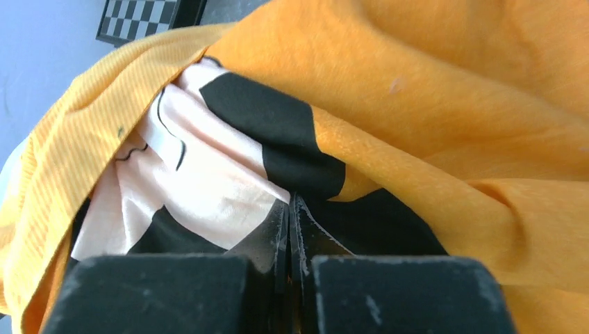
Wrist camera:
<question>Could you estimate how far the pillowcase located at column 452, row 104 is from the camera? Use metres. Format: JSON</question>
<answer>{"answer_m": 0.150}</answer>
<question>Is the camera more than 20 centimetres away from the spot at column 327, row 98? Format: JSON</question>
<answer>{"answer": false}</answer>
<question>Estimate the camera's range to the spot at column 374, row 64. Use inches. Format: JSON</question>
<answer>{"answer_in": 5.8}</answer>
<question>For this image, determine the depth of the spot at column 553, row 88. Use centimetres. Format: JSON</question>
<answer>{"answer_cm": 19.5}</answer>
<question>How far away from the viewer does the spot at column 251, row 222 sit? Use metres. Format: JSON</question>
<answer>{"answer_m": 0.140}</answer>
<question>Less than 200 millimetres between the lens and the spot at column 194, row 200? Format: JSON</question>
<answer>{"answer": true}</answer>
